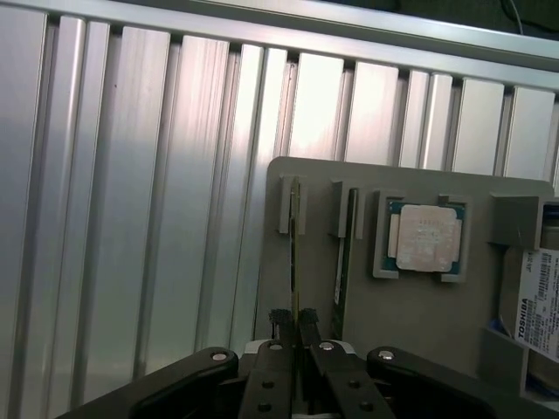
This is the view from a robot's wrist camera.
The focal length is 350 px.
How far away from the viewer does the grey holder at 410,314 sit? Measure in inches. Number only.

9.4

How far away from the viewer does the square silver CPU at 424,237 sit? Measure in inches. Number only.

8.8

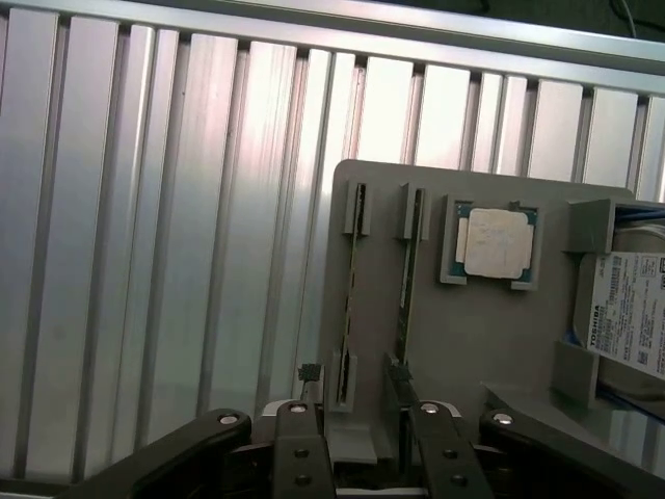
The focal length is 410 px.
How far away from the viewer does the square silver CPU chip at 496,242 sit? Measure in inches. Number only.

10.3

How far away from the viewer does the grey tray at 469,344 sit? Measure in inches. Number only.

10.8

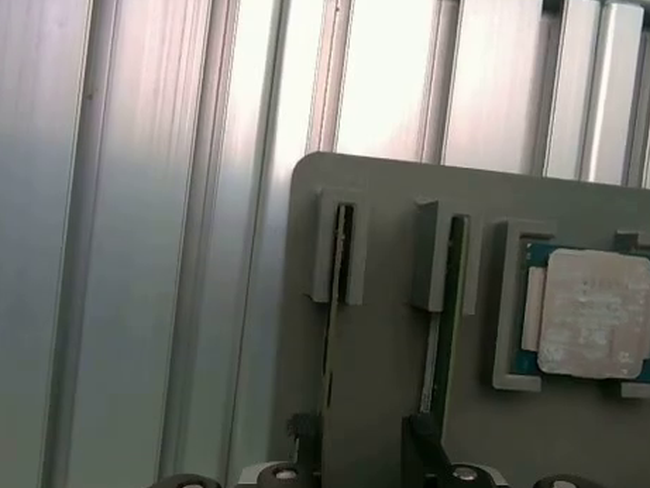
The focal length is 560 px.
How far away from the viewer does point 244,68 sit? Measure in inches. Number only.

7.9

How far away from the viewer does the square silver CPU at 590,313 sit? Measure in inches. Number only.

7.3

